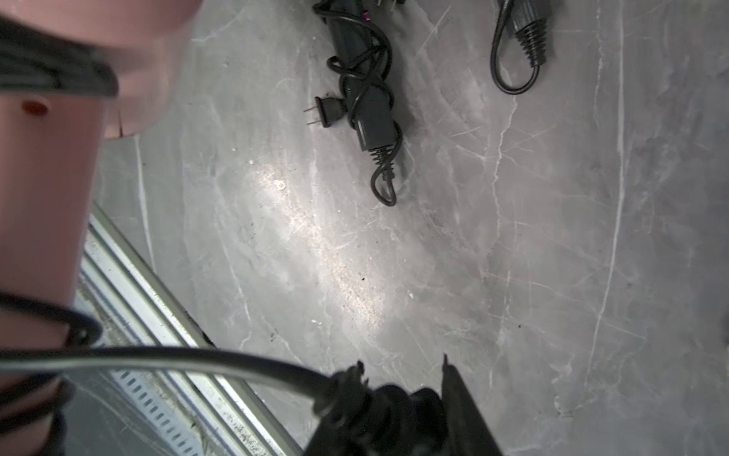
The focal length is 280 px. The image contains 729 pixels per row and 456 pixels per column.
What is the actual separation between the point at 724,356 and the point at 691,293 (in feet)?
0.234

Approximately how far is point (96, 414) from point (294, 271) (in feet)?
1.143

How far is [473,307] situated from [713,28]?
11.83 inches

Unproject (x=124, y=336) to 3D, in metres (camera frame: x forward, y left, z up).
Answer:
(0.389, 0.295, -0.124)

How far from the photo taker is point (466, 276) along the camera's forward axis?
11.13 inches

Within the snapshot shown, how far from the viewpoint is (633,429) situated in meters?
0.276

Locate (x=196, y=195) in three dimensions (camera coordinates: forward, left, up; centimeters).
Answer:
(33.1, 18.3, 3.4)

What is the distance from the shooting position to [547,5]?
201mm

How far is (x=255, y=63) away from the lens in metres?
0.287

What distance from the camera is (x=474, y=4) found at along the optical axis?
0.768 ft

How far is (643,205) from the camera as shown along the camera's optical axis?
23.4cm

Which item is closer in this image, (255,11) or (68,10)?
(68,10)

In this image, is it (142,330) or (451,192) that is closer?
(451,192)

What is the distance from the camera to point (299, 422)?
1.193ft

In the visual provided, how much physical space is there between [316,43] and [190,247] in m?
0.250

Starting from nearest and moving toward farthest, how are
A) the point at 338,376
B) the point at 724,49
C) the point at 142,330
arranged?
the point at 338,376 → the point at 724,49 → the point at 142,330

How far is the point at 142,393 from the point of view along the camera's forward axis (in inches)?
15.77

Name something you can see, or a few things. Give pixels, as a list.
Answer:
- cord [195,358]
